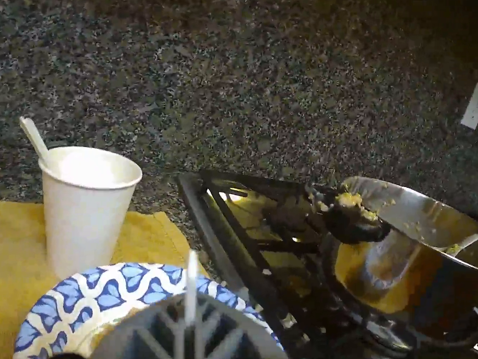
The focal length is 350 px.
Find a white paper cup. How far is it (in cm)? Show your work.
Pixel: (89, 190)
Edges: (44, 214), (128, 207)
Size in the image = sqrt((128 - 44)^2 + (214 - 207)^2) = 84 px
True size ≈ 6.9 cm
Distance from the camera = focal length * true size / size in the image = 350 * 6.9 / 84 = 28.8 cm
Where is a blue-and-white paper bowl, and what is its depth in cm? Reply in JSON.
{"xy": [92, 300], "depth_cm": 26.6}
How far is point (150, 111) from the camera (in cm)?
62.0
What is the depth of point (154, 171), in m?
0.65
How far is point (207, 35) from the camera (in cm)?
58.3
